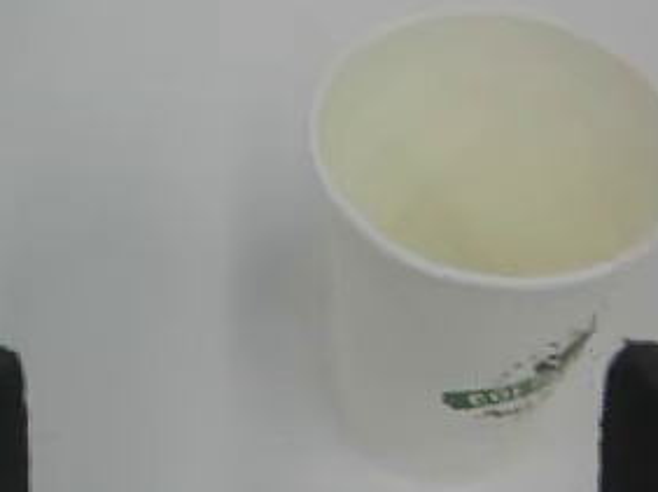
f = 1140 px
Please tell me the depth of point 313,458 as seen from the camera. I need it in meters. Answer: 0.338
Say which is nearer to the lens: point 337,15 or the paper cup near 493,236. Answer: paper cup near 493,236
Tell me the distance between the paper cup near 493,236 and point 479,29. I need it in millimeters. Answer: 72
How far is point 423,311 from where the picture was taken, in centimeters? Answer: 25.1
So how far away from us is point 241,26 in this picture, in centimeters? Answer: 45.4
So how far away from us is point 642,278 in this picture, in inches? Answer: 15.1
